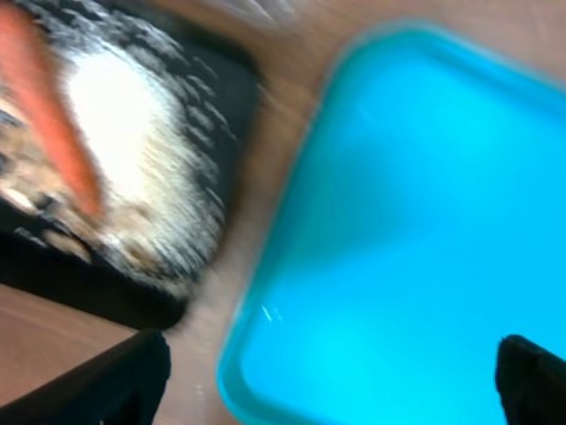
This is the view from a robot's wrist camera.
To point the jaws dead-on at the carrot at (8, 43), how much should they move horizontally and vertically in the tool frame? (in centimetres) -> 18.9 to the left, 6.4 up
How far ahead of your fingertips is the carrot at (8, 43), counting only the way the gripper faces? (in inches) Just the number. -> 6.7
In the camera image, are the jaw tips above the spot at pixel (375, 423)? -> yes
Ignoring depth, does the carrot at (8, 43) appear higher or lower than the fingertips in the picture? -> higher
